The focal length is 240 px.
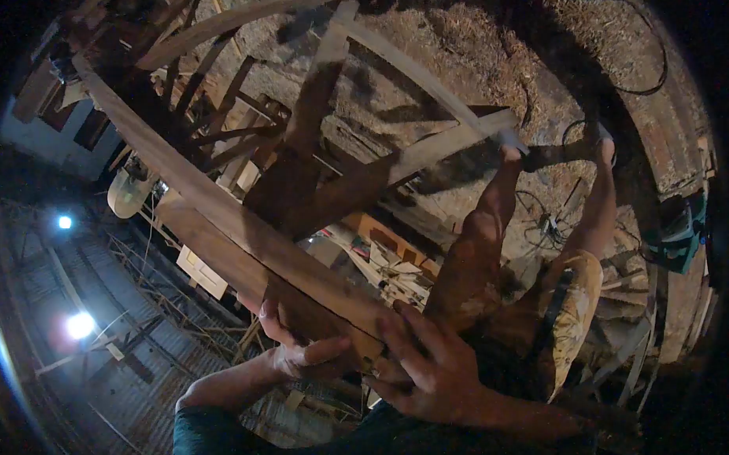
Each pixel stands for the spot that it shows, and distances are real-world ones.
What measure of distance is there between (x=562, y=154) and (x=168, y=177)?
1095 millimetres

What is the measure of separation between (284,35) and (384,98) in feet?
2.21

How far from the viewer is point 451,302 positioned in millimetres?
451

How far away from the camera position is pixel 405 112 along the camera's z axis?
1049 mm

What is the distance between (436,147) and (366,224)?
1154 mm

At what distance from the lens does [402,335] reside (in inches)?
8.49

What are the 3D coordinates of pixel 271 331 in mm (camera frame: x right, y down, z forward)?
(-86, 97, 197)

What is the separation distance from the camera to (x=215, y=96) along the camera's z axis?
7.241 feet

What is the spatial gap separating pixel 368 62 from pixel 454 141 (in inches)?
25.72

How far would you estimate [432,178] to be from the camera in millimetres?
1317

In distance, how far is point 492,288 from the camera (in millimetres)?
452

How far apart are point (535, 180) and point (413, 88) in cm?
66.3

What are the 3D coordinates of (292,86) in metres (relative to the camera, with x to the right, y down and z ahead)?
(-0.461, -0.922, 1.330)

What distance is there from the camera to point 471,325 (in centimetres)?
39.0

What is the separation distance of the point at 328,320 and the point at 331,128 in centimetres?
155.0

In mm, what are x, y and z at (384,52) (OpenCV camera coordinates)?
(54, -444, 493)

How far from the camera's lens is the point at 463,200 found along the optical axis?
1418mm

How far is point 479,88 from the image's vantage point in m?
0.68
